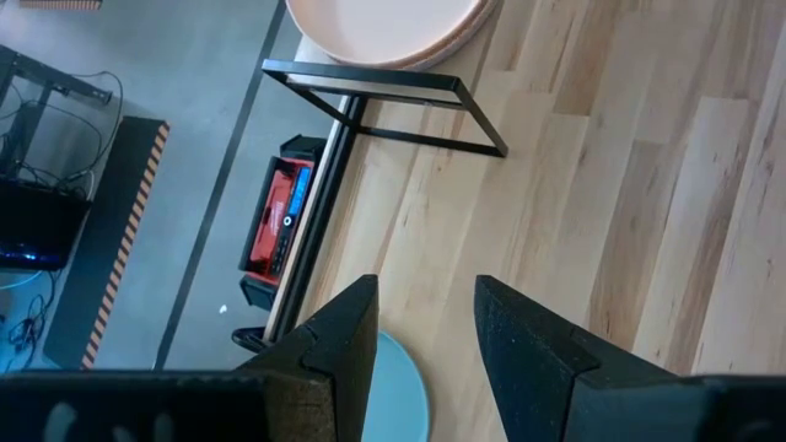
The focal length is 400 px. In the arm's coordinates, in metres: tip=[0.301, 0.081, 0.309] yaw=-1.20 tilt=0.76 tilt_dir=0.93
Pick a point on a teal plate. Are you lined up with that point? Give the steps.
Teal plate: pixel (399, 391)
Where the gripper would land, going straight down: (557, 324)
Error right in the picture ≈ -0.169 m
Error up in the picture ≈ -0.067 m
Picture right, in the arm's axes = (cos(yaw), sin(yaw)) = (cos(-1.20), sin(-1.20)) = (0.362, -0.932)
Picture up, in the arm's axes = (-sin(yaw), cos(yaw)) = (0.932, 0.362)
Move = error right * picture right + error up * picture up = -0.169 * (0.362, -0.932) + (-0.067) * (0.932, 0.362) = (-0.124, 0.133) m
Target = tip + move = (0.301, 0.081) + (-0.124, 0.133) = (0.177, 0.214) m
Distance to move = sqrt((-0.124)^2 + 0.133^2) = 0.182 m
Lined up (within 0.02 m)? 0.182 >= 0.02, so no
